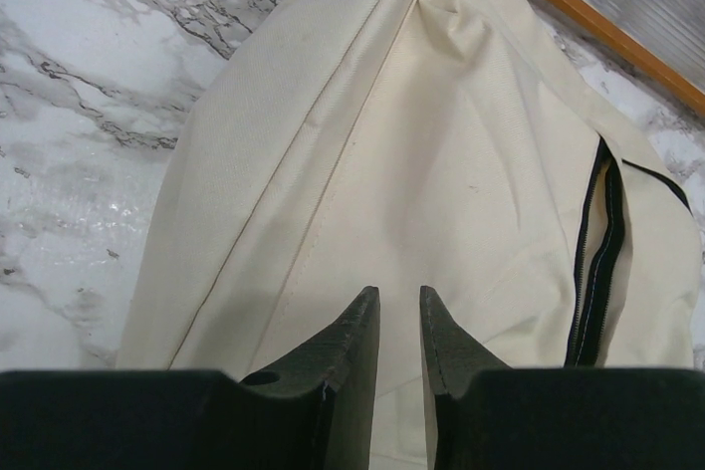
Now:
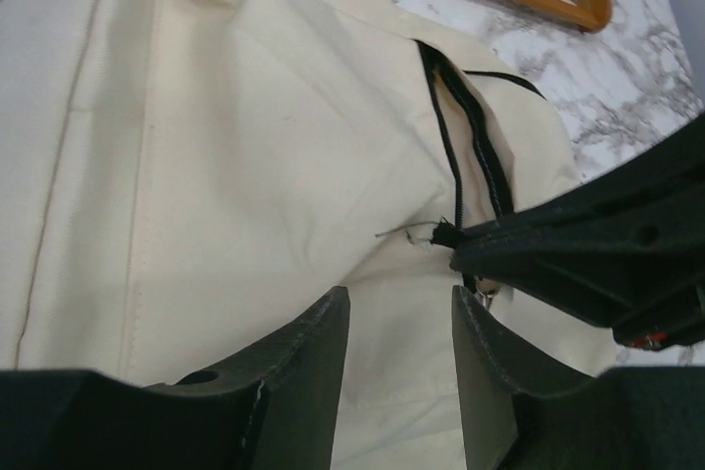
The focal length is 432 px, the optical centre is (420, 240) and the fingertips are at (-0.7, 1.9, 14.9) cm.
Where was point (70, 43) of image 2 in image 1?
[326, 64]
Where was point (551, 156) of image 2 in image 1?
[678, 275]
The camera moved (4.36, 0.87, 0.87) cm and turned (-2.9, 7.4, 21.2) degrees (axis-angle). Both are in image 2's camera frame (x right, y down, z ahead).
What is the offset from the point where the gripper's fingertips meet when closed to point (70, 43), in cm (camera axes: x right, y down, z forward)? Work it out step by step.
In image 1: (326, 64)
Lens distortion: small
With the camera's turn undone = (326, 64) rotated by (2.9, -7.4, -21.2) degrees = (198, 89)
Parallax in x = 198 − 70 = 128 px
Pixels from centre = 198 − 420 = -222 px
Depth = (focal length × move right − pixels from centre × move ahead) / parallax = (432 × 4.36 − (-222) × 0.87) / 128 = (1883.52 − (-193.14)) / 128 = 2076.66 / 128 = 16.2 cm
Right of the camera ≈ -13.3 cm
Down from the camera ≈ -7.5 cm
Offset = (right, down, depth) − fingertips = (-13.3, -7.5, 16.2) − (-0.7, 1.9, 14.9) = (-12.6, -9.4, 1.3) cm
Between the fingers? no
